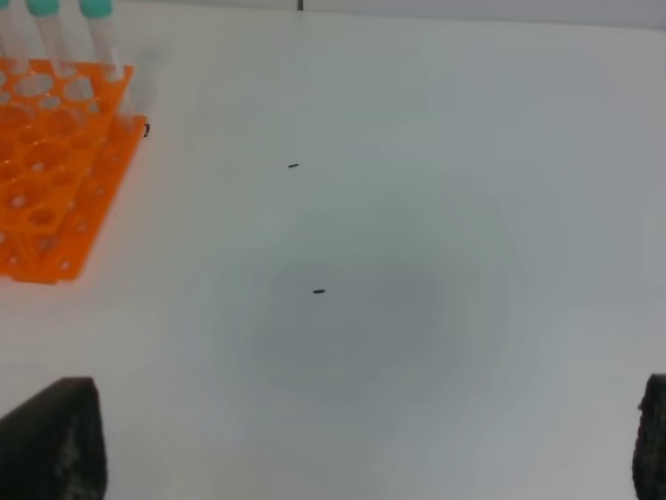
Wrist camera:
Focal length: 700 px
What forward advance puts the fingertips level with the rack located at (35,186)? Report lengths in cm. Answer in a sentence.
The remaining forward travel before the fingers are even with the rack located at (35,186) is 33.7 cm.

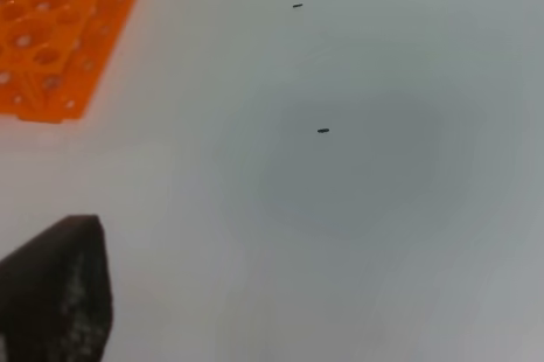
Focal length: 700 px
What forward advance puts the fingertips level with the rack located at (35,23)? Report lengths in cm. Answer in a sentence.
The remaining forward travel before the fingers are even with the rack located at (35,23) is 33.8 cm.

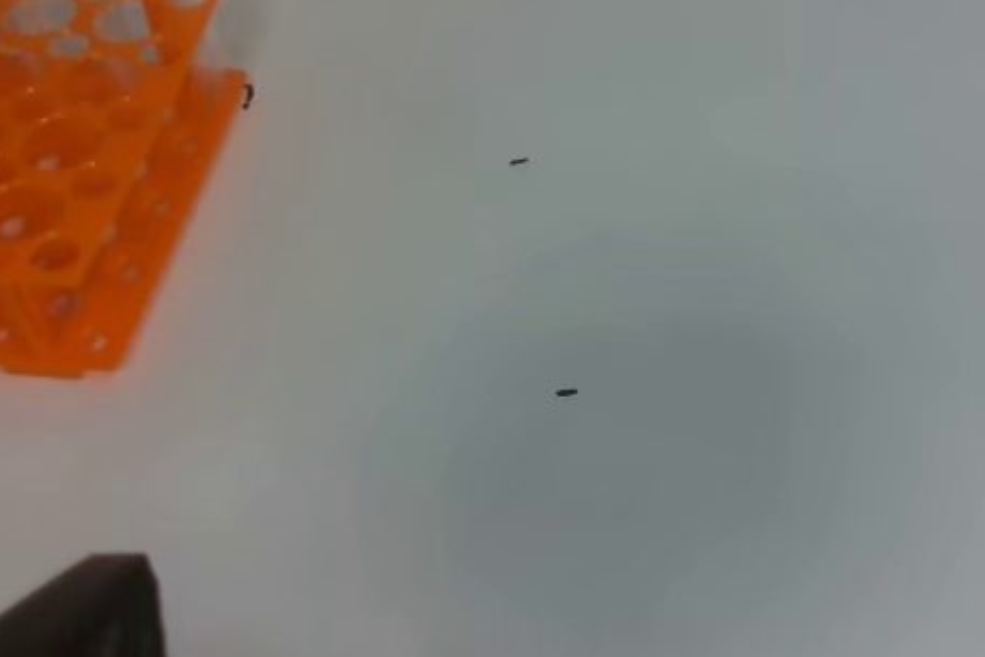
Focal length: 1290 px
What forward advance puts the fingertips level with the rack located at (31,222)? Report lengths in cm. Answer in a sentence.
The remaining forward travel before the fingers are even with the rack located at (31,222) is 33.2 cm.

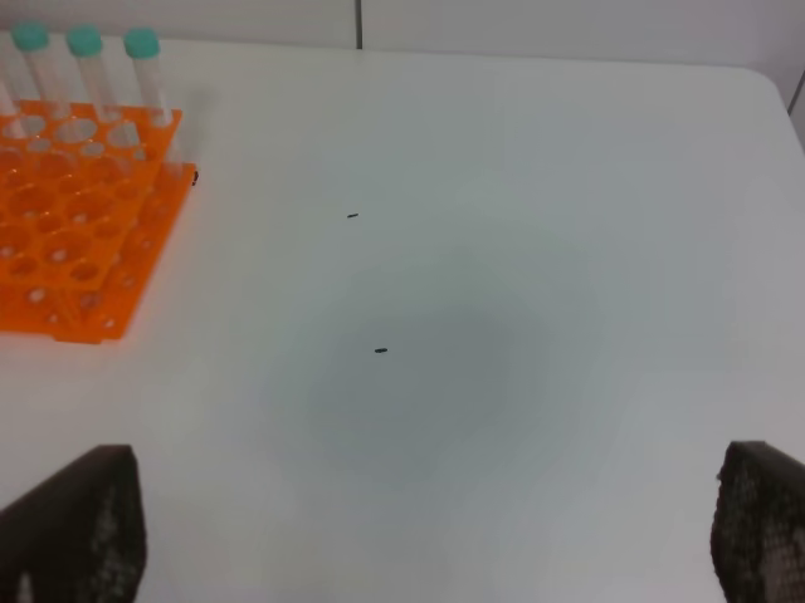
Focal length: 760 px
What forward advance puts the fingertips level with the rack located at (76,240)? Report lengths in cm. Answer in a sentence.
The remaining forward travel before the fingers are even with the rack located at (76,240) is 33.7 cm.

